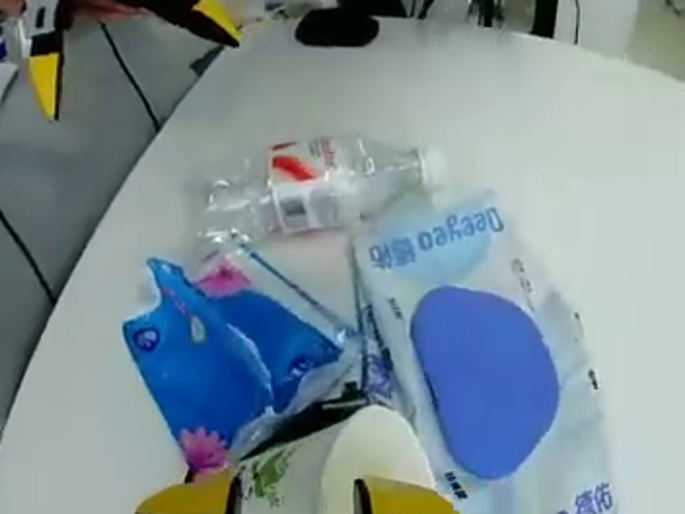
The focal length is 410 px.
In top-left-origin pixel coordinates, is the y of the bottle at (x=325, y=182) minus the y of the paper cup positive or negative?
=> negative
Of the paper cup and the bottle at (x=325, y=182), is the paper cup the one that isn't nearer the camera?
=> no
